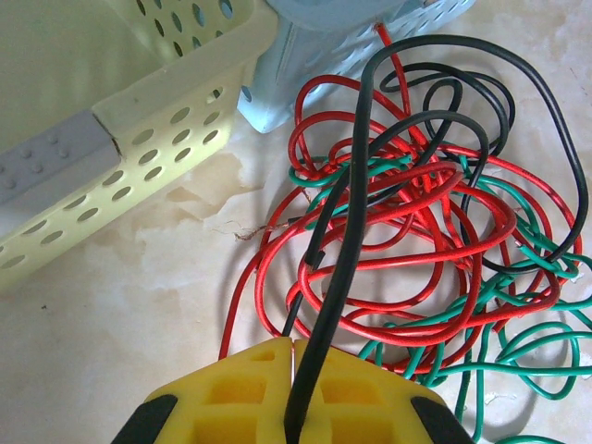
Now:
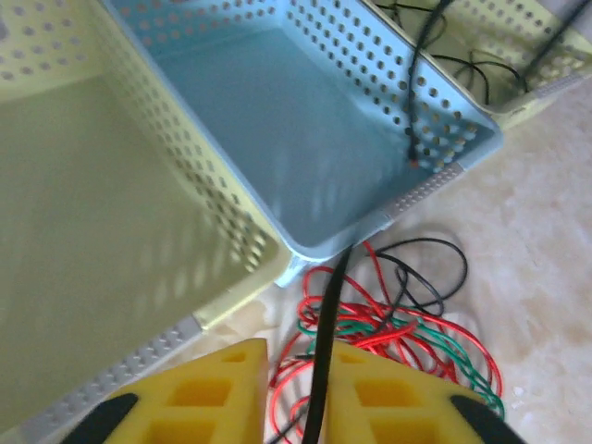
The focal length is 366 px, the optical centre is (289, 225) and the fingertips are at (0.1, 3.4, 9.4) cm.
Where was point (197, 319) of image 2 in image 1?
[101, 119]
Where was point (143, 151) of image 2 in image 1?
out of view
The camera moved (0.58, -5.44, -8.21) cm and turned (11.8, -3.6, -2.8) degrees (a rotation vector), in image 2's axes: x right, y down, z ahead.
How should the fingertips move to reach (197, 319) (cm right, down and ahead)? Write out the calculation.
In image 1: (101, 119)
Lens distortion: small
Without the rotation = (101, 119) rotated by (-11.8, 3.6, 2.8) degrees = (139, 191)
Disparity in y = 191 - 319 = -128 px
Pixels from centre = 191 - 225 = -34 px
Depth = (focal length * move down - pixels from centre * move ahead) / disparity = (366 * (-5.44) - (-34) * (-8.21)) / (-128) = (-1991.04 - 279.14) / (-128) = -2270.18 / (-128) = 17.7 cm
Right of the camera = (x - centre x) * depth / focal length = (197 - 289) * 17.7 / 366 = -4.4 cm
Down from the camera = (y - centre y) * depth / focal length = (319 - 225) * 17.7 / 366 = 4.5 cm
From the fingertips = (right, down, depth) - fingertips = (-4.4, 4.5, 17.7) - (0.1, 3.4, 9.4) = (-4.5, 1.1, 8.3) cm
Would closing now pinch that exact spot? no
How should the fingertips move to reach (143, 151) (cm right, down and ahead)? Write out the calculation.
In image 1: out of view, so can't triangulate
Depth by eye ~ 31.0 cm
Right of the camera = (x - centre x) * depth / focal length = (143 - 289) * 31.0 / 366 = -12.4 cm
Down from the camera = (y - centre y) * depth / focal length = (151 - 225) * 31.0 / 366 = -6.3 cm
From the fingertips = (right, down, depth) - fingertips = (-12.4, -6.3, 31.0) - (0.1, 3.4, 9.4) = (-12.5, -9.7, 21.6) cm
Would closing now pinch that exact spot? no
